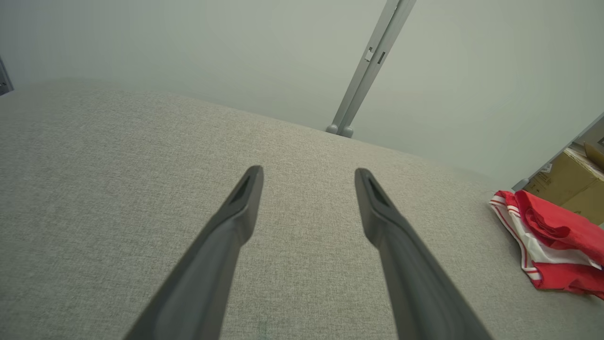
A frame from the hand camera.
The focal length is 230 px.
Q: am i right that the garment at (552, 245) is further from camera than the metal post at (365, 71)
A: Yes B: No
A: B
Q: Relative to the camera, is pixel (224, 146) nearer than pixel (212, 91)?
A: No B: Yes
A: B
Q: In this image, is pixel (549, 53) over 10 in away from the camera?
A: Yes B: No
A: A
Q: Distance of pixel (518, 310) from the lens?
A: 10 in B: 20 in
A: A
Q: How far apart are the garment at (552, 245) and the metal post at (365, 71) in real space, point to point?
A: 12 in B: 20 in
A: B
